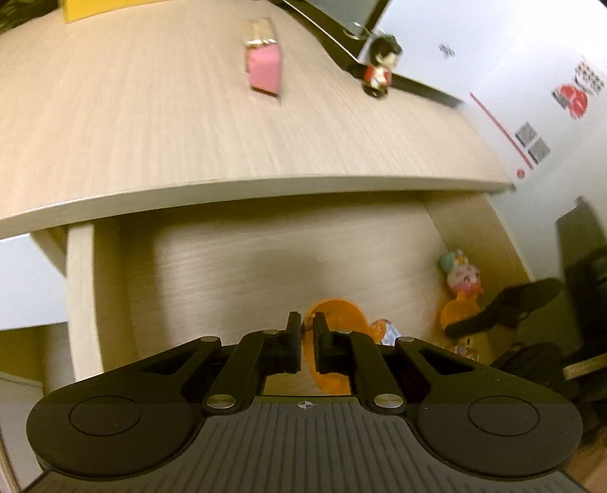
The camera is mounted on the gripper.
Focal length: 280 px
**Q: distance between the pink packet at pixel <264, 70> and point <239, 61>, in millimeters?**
63mm

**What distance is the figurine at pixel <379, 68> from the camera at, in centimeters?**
21.0cm

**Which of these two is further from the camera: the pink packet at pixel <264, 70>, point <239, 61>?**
point <239, 61>

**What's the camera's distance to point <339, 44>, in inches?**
9.3in

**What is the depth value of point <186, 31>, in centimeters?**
20.0cm

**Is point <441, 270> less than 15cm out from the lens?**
no

